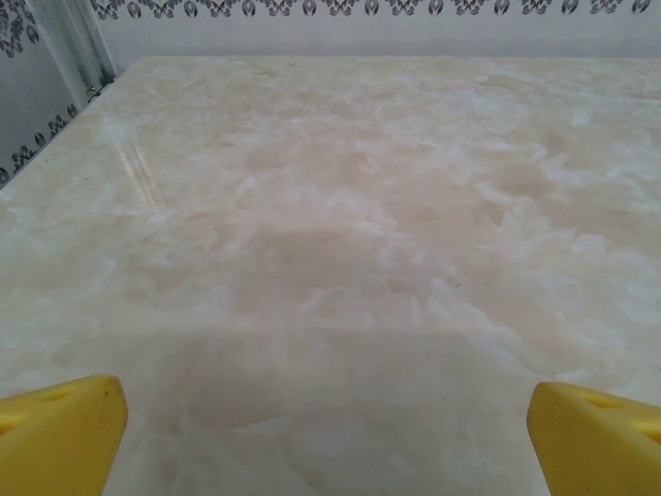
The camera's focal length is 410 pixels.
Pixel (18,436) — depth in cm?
6.5 cm
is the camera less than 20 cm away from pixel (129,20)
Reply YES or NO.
NO
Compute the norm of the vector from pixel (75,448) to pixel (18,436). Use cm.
1.6 cm
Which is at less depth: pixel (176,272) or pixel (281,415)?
pixel (281,415)
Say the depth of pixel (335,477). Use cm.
14.6 cm
